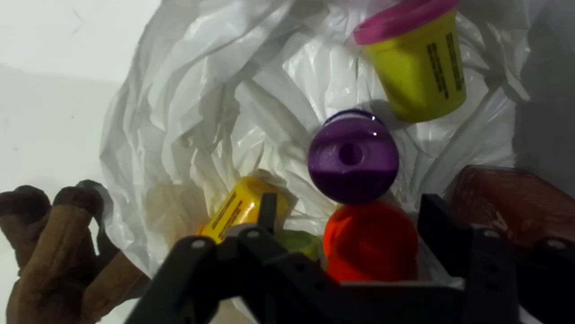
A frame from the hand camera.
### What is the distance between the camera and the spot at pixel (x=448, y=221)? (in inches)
5.2 in.

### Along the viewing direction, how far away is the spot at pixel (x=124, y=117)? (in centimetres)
17.0 cm.

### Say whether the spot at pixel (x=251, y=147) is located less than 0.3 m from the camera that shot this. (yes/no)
Yes.

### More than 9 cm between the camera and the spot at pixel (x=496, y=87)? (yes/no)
Yes.

